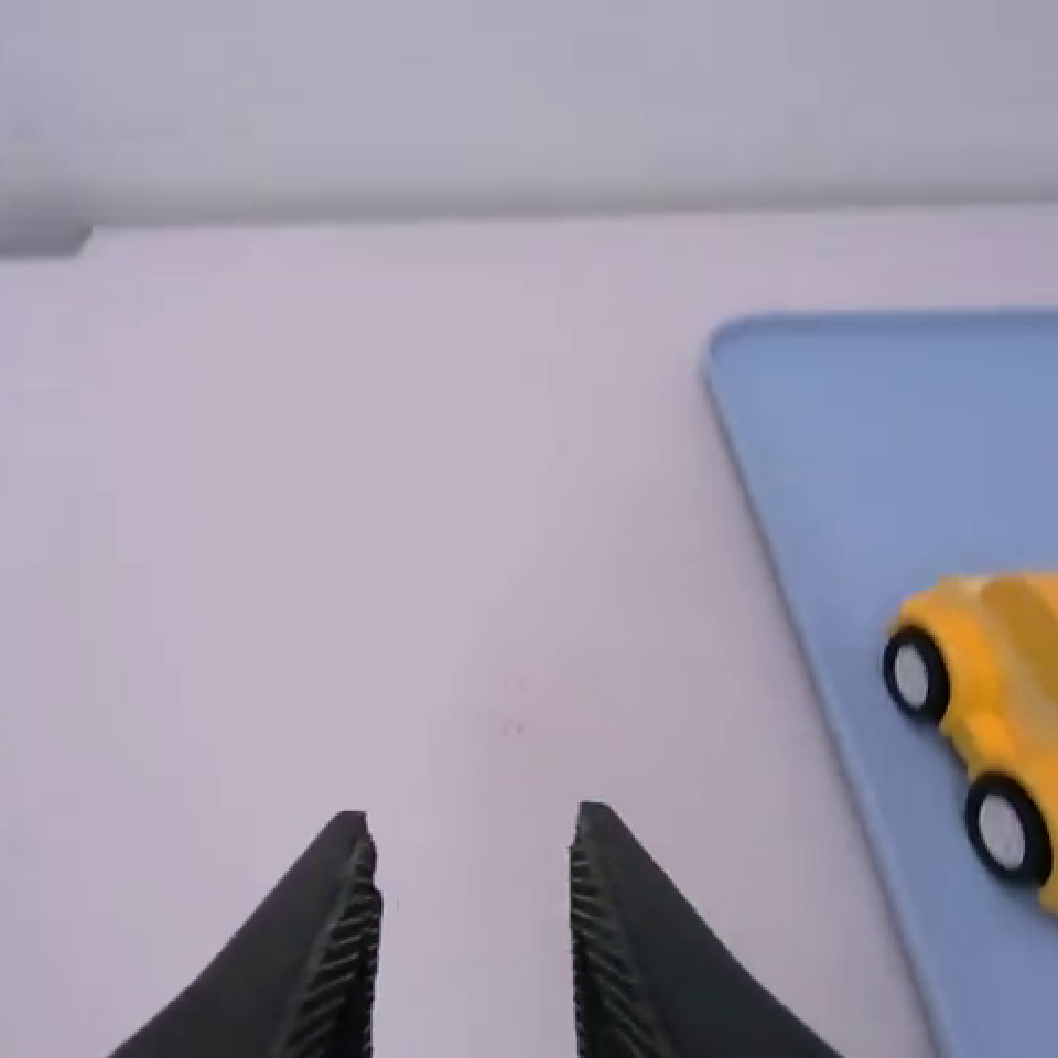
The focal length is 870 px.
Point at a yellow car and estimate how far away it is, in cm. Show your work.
Pixel: (1052, 739)
Edges: (1029, 574), (1029, 882)
Apparent span = 882 - 574 = 308 px
Physical span ≈ 7.7 cm
Distance from the camera = focal length · physical span / apparent span = 870 · 7.7 / 308 = 21.8 cm
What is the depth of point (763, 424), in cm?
36.2
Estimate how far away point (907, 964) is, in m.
0.213
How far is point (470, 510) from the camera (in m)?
0.331
